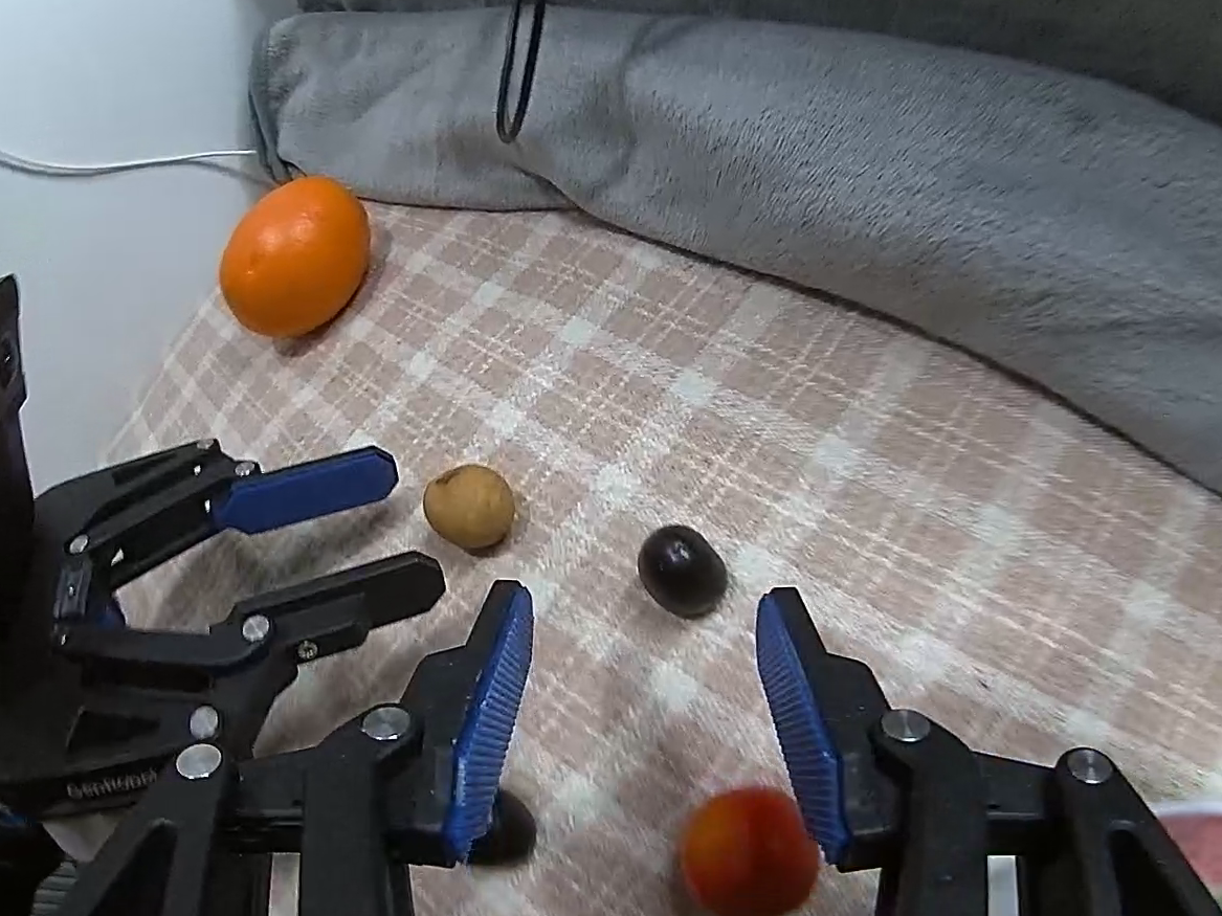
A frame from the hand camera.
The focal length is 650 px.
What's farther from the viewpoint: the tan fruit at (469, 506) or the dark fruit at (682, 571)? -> the tan fruit
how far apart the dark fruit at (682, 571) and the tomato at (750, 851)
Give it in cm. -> 7 centimeters
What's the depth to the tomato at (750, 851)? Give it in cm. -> 11 centimeters
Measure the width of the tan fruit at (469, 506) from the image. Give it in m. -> 0.03 meters
